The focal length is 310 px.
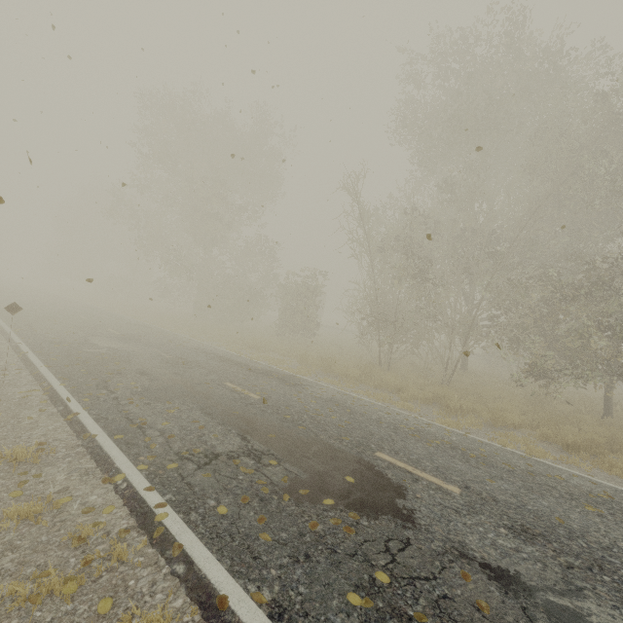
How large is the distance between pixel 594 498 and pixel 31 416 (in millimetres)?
10471

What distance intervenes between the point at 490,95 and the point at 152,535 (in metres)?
18.6

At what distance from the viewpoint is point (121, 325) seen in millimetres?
17344

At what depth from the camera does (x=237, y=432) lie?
6.00m

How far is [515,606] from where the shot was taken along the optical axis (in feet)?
10.0

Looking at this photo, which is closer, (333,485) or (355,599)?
(355,599)

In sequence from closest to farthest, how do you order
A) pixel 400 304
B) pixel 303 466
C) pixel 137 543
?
pixel 137 543 < pixel 303 466 < pixel 400 304

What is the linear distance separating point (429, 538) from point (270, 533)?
1.96 meters

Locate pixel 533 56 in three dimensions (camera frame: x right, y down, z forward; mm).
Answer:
(10253, -11734, 14359)

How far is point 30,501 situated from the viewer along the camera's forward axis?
358cm

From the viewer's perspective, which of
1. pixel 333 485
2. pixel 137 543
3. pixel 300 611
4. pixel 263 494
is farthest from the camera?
pixel 333 485

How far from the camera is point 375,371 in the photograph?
1394 cm

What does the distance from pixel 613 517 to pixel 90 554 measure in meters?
7.35

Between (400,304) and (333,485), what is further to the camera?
(400,304)

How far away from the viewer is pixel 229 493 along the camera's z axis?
13.8 feet

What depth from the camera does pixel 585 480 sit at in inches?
252

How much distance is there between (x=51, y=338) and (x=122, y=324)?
6003 mm

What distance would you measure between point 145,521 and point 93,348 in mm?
9445

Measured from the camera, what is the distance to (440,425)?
28.2ft

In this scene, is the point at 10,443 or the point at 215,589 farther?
the point at 10,443

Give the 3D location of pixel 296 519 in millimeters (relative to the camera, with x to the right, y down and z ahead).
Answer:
(-188, 2587, 3877)

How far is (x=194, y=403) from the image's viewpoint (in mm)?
7191

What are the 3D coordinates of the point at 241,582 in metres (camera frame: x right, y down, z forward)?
(-0.66, 2.59, 2.97)
